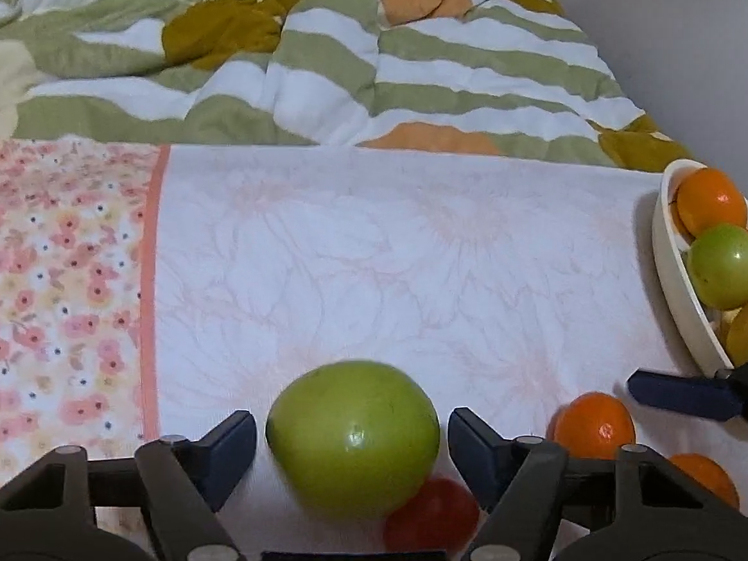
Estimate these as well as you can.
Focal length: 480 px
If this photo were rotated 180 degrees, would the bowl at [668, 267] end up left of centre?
Yes.
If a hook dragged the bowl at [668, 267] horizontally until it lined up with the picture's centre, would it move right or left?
Left.
